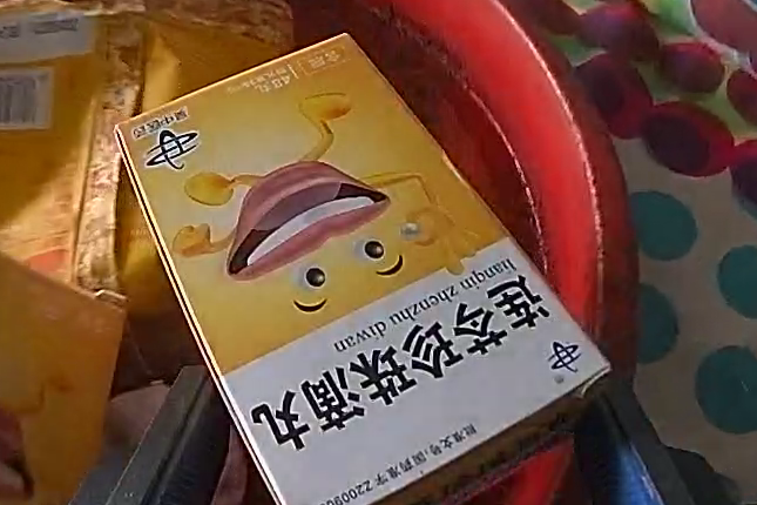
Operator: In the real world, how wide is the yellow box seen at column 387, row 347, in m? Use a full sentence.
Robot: For the yellow box seen at column 387, row 347, the width is 0.049 m.
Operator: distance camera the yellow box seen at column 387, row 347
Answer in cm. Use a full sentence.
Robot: The depth of the yellow box seen at column 387, row 347 is 10.1 cm.
